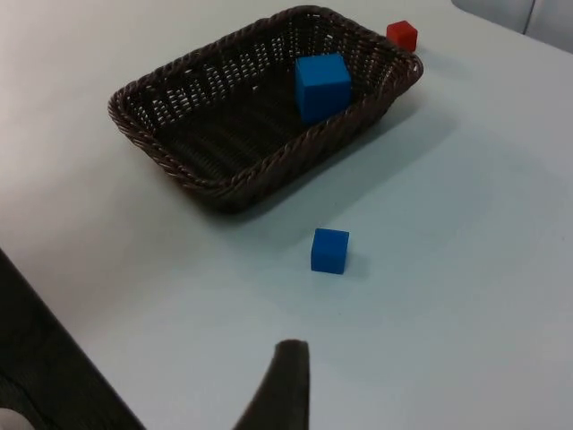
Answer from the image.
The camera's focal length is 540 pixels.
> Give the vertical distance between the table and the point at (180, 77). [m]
About 0.059 metres.
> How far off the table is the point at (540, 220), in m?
About 0.000 metres.
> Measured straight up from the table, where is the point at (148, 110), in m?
About 0.042 metres.
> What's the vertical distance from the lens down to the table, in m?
About 0.384 metres.
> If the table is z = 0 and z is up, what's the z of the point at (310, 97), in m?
About 0.051 metres.
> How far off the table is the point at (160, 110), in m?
About 0.037 metres.
